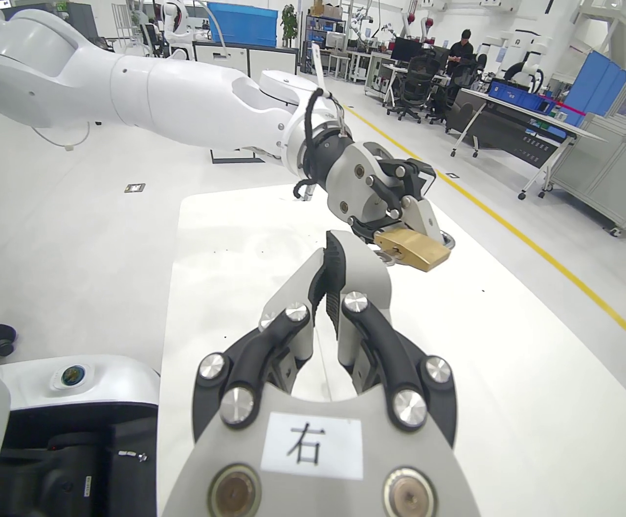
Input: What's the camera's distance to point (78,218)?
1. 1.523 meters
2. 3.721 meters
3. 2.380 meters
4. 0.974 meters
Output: 1. 1.523 meters
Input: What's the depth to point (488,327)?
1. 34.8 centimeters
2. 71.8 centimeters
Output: 1. 34.8 centimeters
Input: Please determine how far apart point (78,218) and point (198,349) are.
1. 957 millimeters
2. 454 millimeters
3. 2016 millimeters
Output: 3. 2016 millimeters
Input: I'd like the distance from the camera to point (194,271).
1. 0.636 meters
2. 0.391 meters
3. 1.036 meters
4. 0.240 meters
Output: 2. 0.391 meters
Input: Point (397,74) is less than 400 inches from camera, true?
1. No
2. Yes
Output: 2. Yes
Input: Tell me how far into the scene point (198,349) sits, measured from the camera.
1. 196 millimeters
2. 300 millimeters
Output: 2. 300 millimeters
